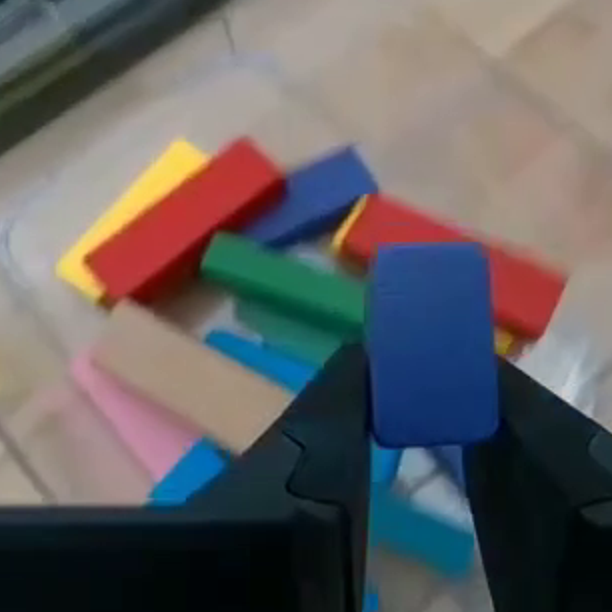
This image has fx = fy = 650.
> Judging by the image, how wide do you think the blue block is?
15 millimeters
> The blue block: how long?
24 millimeters
